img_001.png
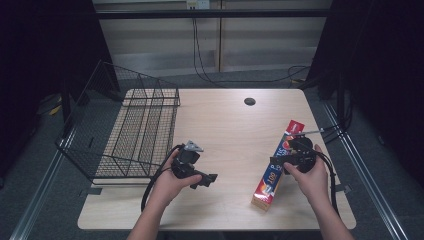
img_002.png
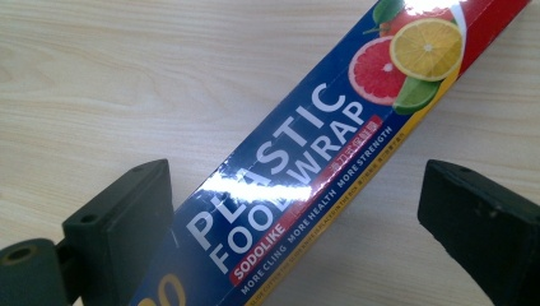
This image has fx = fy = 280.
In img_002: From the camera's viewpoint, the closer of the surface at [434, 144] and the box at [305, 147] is the box at [305, 147].
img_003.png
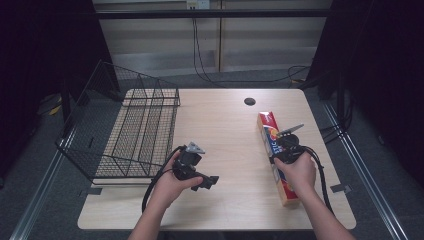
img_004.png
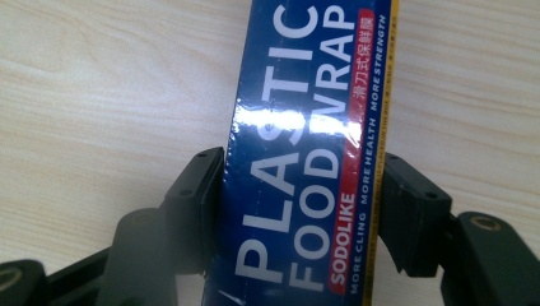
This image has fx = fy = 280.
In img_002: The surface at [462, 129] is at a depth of 160 millimetres.
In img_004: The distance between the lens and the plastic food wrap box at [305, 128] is 79 millimetres.
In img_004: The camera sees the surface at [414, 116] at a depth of 142 millimetres.
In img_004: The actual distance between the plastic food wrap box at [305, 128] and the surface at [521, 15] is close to 159 millimetres.
